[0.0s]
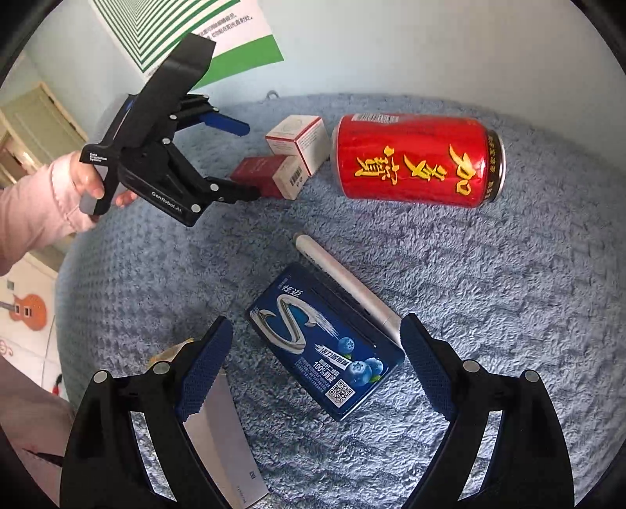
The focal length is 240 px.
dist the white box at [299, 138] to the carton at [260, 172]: 0.045 m
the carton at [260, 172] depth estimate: 0.197 m
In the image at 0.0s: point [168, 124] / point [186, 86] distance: 0.074 m
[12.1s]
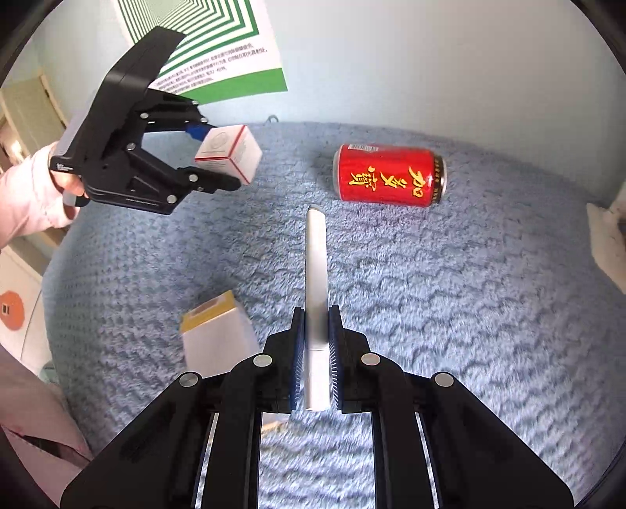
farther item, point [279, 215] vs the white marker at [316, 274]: point [279, 215]
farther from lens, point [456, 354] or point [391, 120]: point [391, 120]
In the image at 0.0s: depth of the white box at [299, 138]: 0.180 m
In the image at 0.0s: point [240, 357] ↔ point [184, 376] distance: 0.090 m
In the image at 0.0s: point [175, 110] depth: 0.168 m
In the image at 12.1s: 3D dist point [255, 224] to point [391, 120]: 0.279 m
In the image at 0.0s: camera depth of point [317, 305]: 0.134 m
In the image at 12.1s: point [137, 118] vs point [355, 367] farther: point [137, 118]
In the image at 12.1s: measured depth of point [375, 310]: 0.195 m
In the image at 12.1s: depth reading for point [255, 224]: 0.279 m
